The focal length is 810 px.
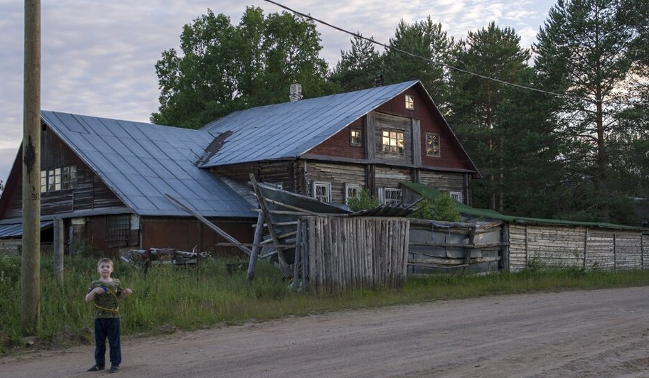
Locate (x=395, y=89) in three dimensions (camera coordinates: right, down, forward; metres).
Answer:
(3.25, -4.54, 36.76)

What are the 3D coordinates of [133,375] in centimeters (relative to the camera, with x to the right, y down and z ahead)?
(-226, 220, 967)

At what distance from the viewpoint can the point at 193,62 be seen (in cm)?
5369

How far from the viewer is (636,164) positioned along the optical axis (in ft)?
139

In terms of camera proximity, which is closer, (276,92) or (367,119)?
(367,119)

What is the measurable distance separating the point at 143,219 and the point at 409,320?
49.3 feet

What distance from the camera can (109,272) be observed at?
403 inches

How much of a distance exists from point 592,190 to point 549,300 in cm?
2479

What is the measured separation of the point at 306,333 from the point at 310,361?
9.30ft

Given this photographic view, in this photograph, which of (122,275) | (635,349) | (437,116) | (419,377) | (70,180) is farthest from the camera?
(437,116)

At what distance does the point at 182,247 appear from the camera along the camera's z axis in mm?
28812

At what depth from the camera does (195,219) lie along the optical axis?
29.4m

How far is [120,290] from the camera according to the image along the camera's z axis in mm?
10459

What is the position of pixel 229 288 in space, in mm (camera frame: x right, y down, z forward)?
(-2085, 2172, 17820)

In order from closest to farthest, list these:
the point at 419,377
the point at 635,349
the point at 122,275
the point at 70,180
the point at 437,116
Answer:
the point at 419,377 → the point at 635,349 → the point at 122,275 → the point at 70,180 → the point at 437,116

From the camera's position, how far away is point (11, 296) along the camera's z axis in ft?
45.0

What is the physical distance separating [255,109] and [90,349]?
31985 millimetres

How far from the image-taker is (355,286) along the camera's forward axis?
1933 cm

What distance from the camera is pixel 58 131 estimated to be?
101 ft

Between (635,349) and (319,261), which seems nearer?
(635,349)

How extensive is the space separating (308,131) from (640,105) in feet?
61.1

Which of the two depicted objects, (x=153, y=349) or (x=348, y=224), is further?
(x=348, y=224)

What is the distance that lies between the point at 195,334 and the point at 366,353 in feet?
12.2
